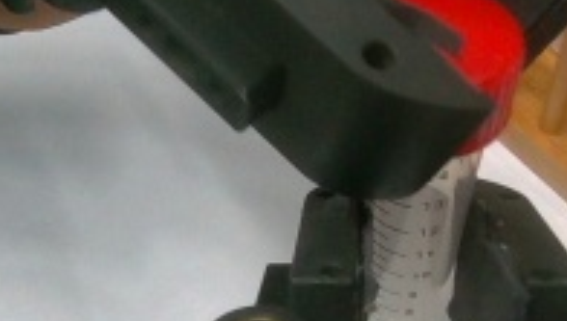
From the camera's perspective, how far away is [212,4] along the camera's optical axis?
6.3 cm

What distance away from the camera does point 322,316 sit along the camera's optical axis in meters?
0.08

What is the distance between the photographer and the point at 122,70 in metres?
0.32

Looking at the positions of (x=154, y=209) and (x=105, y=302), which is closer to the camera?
(x=105, y=302)

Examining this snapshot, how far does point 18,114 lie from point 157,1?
0.27 meters

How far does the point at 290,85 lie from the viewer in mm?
63

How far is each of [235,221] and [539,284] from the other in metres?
0.19

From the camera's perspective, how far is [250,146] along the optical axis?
0.28 meters

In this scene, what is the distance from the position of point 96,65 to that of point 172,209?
10.4 cm

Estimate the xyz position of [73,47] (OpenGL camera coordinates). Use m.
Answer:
(-0.106, 0.057, -0.338)

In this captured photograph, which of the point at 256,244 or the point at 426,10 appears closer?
the point at 426,10

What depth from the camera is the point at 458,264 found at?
9.4 cm

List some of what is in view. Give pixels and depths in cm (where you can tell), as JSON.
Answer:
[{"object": "clear graduated tube", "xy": [420, 235]}, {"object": "red cap", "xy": [478, 50], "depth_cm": 7.2}]

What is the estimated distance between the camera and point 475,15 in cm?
7.4

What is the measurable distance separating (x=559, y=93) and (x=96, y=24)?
9.40 inches

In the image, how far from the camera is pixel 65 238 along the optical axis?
0.856 feet

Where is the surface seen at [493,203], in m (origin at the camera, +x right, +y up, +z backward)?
(0.032, -0.007, -0.091)

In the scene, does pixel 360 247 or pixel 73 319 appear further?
pixel 73 319
